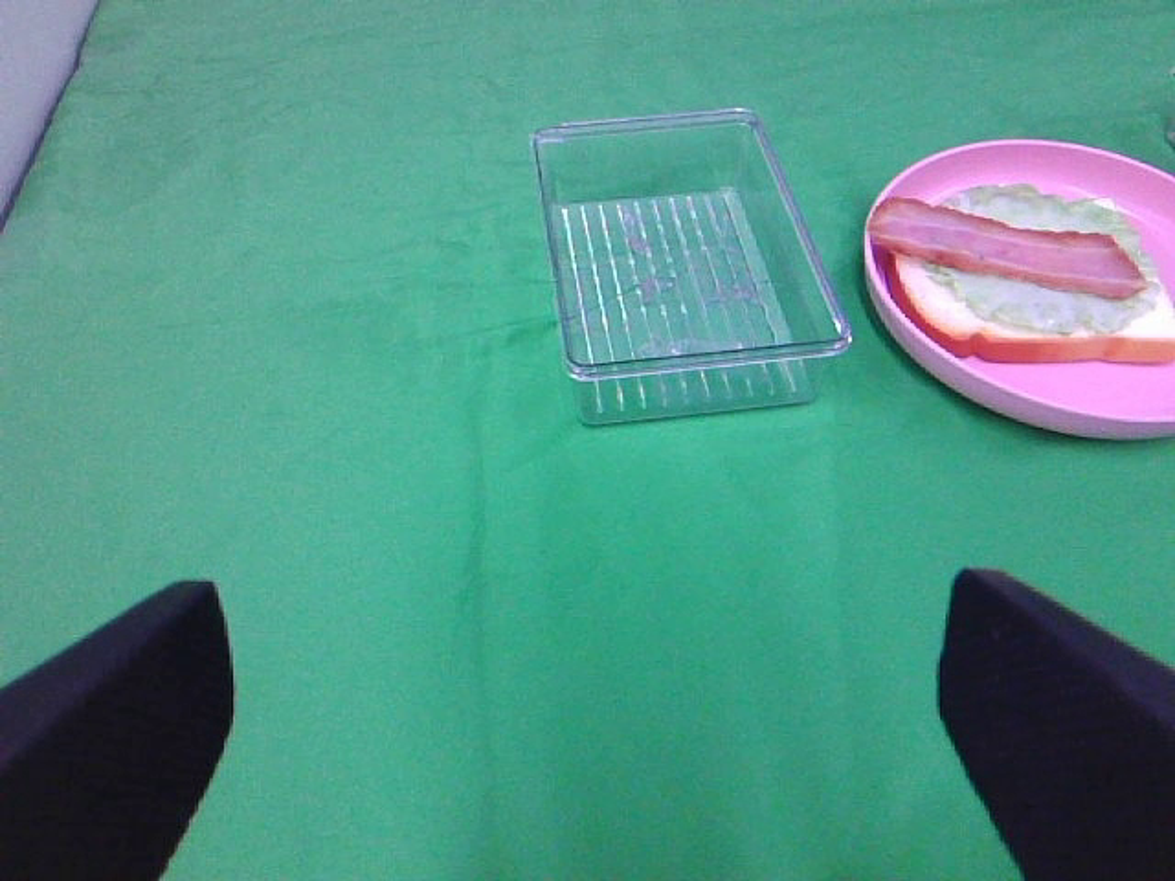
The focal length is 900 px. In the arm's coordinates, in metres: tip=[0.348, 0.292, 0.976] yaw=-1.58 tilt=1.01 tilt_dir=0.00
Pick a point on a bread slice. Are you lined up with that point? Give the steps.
Bread slice: at (928, 301)
Where the gripper would land if lowered vertically: below the picture
Error right in the picture ~ 0.178 m
Error up in the picture ~ 0.276 m
Picture right, in the arm's axes = (cos(yaw), sin(yaw)) = (cos(-1.58), sin(-1.58)) = (-0.009, -1.000)
Picture up, in the arm's axes = (-sin(yaw), cos(yaw)) = (1.000, -0.009)
Move = error right * picture right + error up * picture up = 0.178 * (-0.009, -1.000) + 0.276 * (1.000, -0.009) = (0.274, -0.180) m
Goal = tip + move = (0.348, 0.292) + (0.274, -0.180) = (0.622, 0.112) m
Distance to move = sqrt(0.274**2 + (-0.180)**2) = 0.328 m
Lined up (within 0.02 m)? 0.328 >= 0.02, so no
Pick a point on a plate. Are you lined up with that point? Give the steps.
Plate: at (1091, 399)
Where the gripper would land if lowered vertically: below the picture
Error right in the picture ~ 0.251 m
Error up in the picture ~ 0.225 m
Picture right, in the arm's axes = (cos(yaw), sin(yaw)) = (cos(-1.58), sin(-1.58)) = (-0.009, -1.000)
Picture up, in the arm's axes = (-sin(yaw), cos(yaw)) = (1.000, -0.009)
Move = error right * picture right + error up * picture up = 0.251 * (-0.009, -1.000) + 0.225 * (1.000, -0.009) = (0.223, -0.253) m
Goal = tip + move = (0.348, 0.292) + (0.223, -0.253) = (0.571, 0.039) m
Distance to move = sqrt(0.223**2 + (-0.253)**2) = 0.337 m
Lined up (within 0.02 m)? 0.337 >= 0.02, so no
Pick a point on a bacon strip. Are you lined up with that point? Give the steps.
Bacon strip: at (937, 234)
Where the gripper would land if lowered vertically: below the picture
Error right in the picture ~ 0.191 m
Error up in the picture ~ 0.320 m
Picture right, in the arm's axes = (cos(yaw), sin(yaw)) = (cos(-1.58), sin(-1.58)) = (-0.009, -1.000)
Picture up, in the arm's axes = (-sin(yaw), cos(yaw)) = (1.000, -0.009)
Move = error right * picture right + error up * picture up = 0.191 * (-0.009, -1.000) + 0.320 * (1.000, -0.009) = (0.318, -0.194) m
Goal = tip + move = (0.348, 0.292) + (0.318, -0.194) = (0.666, 0.098) m
Distance to move = sqrt(0.318**2 + (-0.194)**2) = 0.373 m
Lined up (within 0.02 m)? 0.373 >= 0.02, so no
